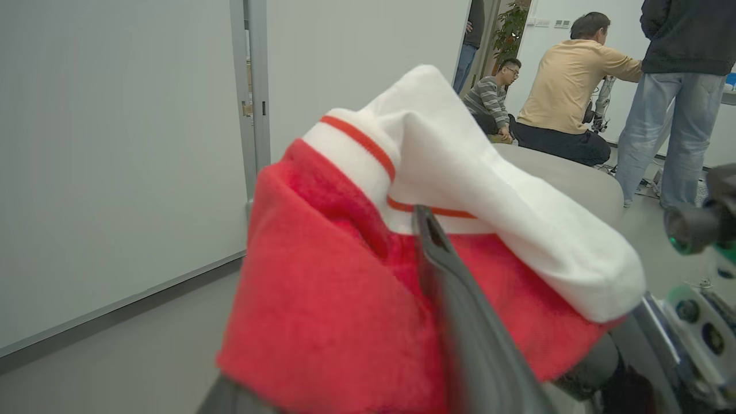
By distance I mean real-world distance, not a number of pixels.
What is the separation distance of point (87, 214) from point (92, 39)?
320 millimetres

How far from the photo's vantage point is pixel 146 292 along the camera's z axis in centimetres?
65.6

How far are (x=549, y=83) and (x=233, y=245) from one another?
1889 mm

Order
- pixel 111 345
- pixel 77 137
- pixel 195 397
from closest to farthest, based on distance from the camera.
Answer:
pixel 77 137
pixel 195 397
pixel 111 345

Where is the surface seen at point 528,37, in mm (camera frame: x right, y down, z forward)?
(1881, -1907, 3240)

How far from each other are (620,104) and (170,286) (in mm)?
3841

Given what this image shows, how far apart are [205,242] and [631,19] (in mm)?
3958

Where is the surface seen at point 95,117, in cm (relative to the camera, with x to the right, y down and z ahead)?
(-48.9, -14.9, 48.1)

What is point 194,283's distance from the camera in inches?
31.07

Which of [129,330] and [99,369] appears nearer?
[99,369]

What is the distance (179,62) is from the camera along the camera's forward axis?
1.788ft

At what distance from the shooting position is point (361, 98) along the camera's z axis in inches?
37.03

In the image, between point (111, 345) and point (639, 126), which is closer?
point (111, 345)

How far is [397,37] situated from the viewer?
3.144 ft

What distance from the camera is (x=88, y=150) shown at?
1.603 feet

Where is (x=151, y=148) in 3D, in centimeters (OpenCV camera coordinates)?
(-44.4, -10.5, 56.4)

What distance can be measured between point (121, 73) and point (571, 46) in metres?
2.068

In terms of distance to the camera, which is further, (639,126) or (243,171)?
(639,126)

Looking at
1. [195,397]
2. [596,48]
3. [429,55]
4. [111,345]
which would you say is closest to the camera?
[195,397]

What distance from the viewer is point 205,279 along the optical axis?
80.6 centimetres

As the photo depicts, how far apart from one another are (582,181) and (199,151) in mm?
1090

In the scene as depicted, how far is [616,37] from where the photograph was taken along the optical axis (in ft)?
8.745

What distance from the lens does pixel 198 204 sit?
26.64 inches
